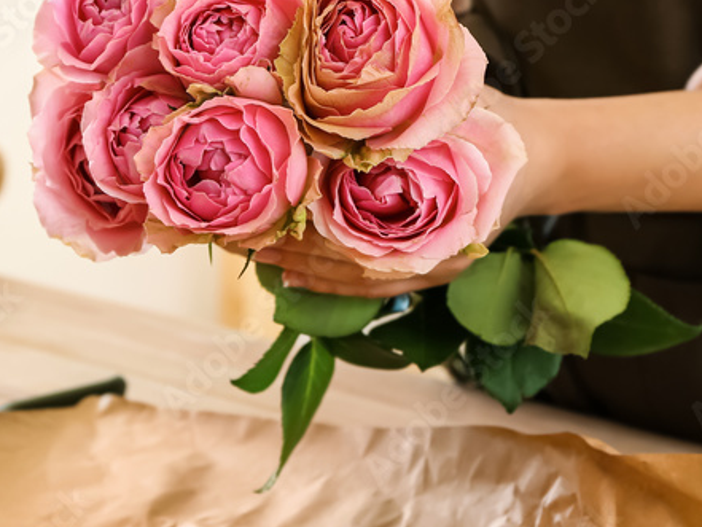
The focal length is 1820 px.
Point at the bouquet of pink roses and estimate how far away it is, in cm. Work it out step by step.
Location: (317, 155)
Opposite edges: (45, 7), (670, 346)
Size in pixels = sqrt((670 - 45)^2 + (346 - 7)^2) = 711 px
Actual size ≈ 27.3 cm
Distance = focal length * actual size / size in pixels = 1820 * 27.3 / 711 = 69.9 cm
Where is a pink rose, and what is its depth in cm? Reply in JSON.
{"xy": [378, 59], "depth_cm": 67.0}
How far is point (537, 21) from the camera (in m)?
1.032
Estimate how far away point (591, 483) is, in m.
0.802
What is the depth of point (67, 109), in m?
0.728
